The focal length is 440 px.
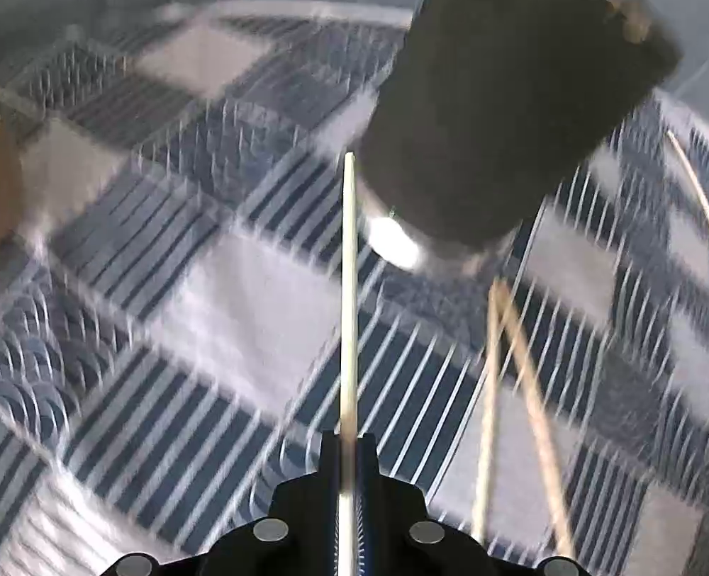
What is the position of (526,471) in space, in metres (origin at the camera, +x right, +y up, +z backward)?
(0.091, -0.094, -0.201)

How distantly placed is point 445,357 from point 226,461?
0.389 feet

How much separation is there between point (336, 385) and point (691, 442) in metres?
0.281

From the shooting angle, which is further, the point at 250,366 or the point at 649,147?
the point at 649,147

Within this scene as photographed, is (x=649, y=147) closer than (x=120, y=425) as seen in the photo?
No

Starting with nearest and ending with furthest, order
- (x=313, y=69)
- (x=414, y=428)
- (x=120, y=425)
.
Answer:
1. (x=120, y=425)
2. (x=414, y=428)
3. (x=313, y=69)

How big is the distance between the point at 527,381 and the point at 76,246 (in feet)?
0.822

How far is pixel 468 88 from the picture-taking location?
15.4 centimetres

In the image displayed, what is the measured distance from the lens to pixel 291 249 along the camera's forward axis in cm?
22.1

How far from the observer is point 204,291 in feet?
0.650

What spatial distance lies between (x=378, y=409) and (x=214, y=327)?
0.085m

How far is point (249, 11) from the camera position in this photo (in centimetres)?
31.3

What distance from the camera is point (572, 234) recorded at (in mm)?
289

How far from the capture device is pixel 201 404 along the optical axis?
0.175m

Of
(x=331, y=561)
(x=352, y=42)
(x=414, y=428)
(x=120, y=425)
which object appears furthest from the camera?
(x=352, y=42)

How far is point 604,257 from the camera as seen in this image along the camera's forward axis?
11.45 inches

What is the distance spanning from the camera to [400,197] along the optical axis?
21.8 cm

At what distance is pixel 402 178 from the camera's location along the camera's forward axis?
21.0 centimetres

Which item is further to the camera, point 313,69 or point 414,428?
point 313,69

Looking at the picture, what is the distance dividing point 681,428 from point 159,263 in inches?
14.28

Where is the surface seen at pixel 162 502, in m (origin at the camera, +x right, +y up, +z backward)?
(-0.080, -0.087, -0.151)

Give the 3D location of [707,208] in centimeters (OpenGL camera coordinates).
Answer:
(44.7, 11.7, -41.4)

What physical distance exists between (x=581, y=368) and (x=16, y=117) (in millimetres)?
405
